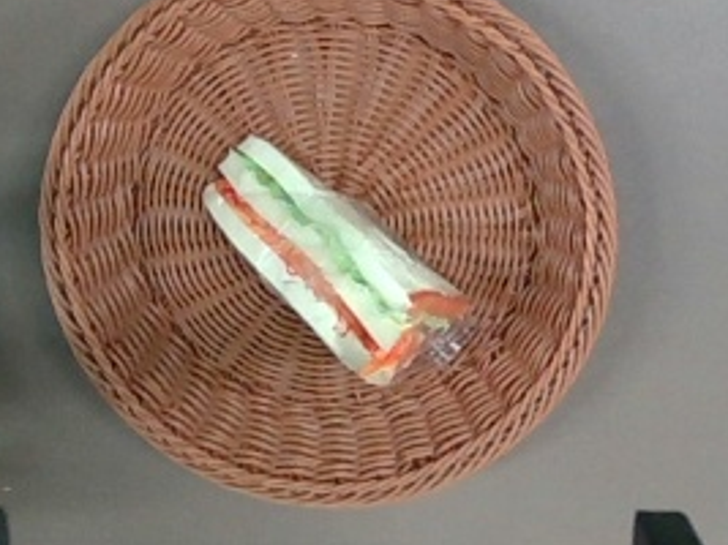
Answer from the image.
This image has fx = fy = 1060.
Input: Is the sandwich at x=339, y=262 out past 100 centimetres from the camera?
Output: No
Input: Report the depth value at the spot at pixel x=696, y=39. I need it in centimetres.
Output: As far as I can tell, the spot at pixel x=696, y=39 is 54.9 centimetres from the camera.
Input: Depth reading at the spot at pixel x=167, y=189? I need it in centimetres.
Output: The spot at pixel x=167, y=189 is at a depth of 58.0 centimetres.
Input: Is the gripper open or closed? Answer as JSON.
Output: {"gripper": "open"}
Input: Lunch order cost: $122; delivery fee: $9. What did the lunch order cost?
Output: The lunch order cost $122.
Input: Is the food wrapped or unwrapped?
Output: It is wrapped in clear plastic.
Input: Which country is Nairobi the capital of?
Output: Kenya
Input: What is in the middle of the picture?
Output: a wrapped sandwich
Input: Camera distance of the round reddish-brown wicker basket at x=481, y=66? I need it in centimetres.
Output: The distance from the camera to the round reddish-brown wicker basket at x=481, y=66 is 53.4 centimetres.
